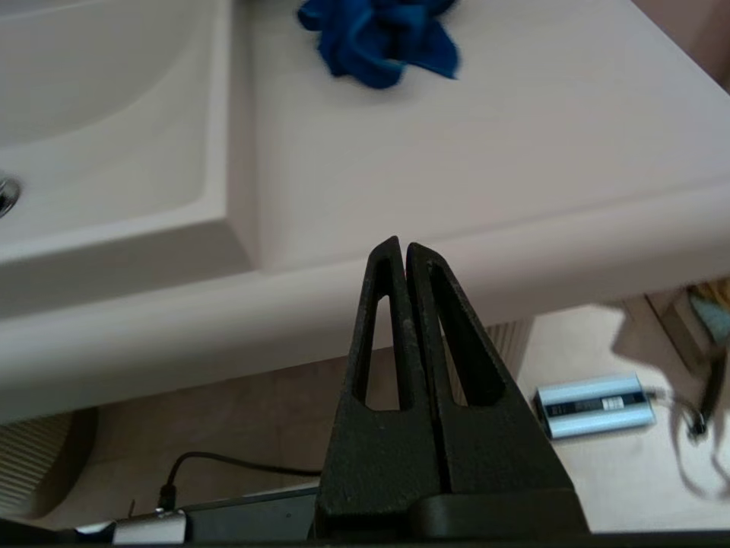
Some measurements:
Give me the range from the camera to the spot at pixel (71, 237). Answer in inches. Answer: 11.2 inches.
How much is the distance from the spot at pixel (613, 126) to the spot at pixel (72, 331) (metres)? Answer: 0.413 metres.
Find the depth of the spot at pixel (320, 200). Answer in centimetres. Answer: 36.3 centimetres.
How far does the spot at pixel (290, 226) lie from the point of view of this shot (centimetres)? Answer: 35.1 centimetres.
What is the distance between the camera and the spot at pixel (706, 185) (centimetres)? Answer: 32.3 centimetres.
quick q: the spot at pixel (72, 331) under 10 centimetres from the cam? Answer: No.
